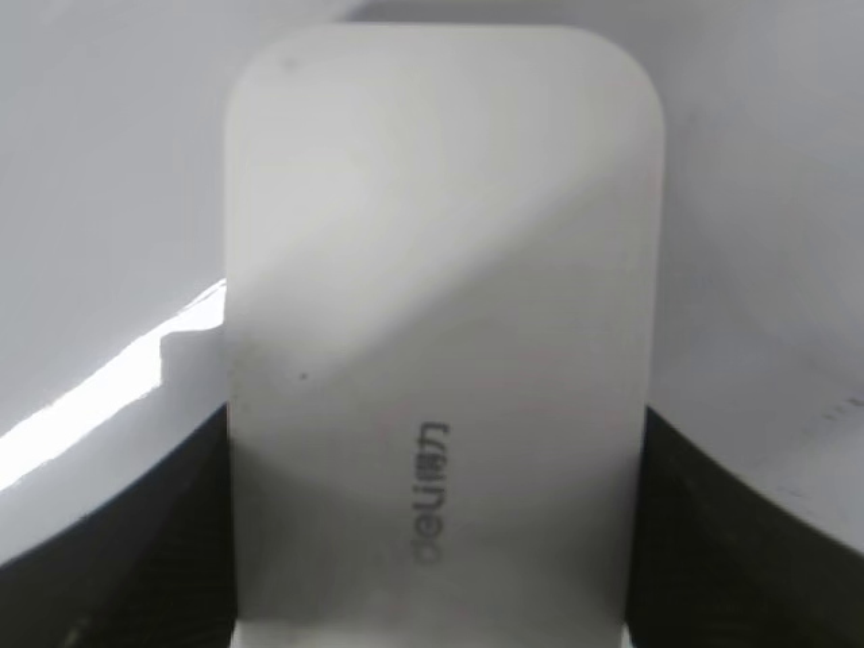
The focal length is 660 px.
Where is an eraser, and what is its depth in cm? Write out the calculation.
Position in the image: (432, 309)
Edges: (226, 335), (651, 335)
Apparent span = 651 − 226 = 425 px
Real span ≈ 6.0 cm
Depth = focal length × real span ÷ apparent span = 660 × 6.0 ÷ 425 = 9.3 cm
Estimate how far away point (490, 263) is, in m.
0.090
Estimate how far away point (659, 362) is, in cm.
14.0
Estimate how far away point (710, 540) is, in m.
0.077
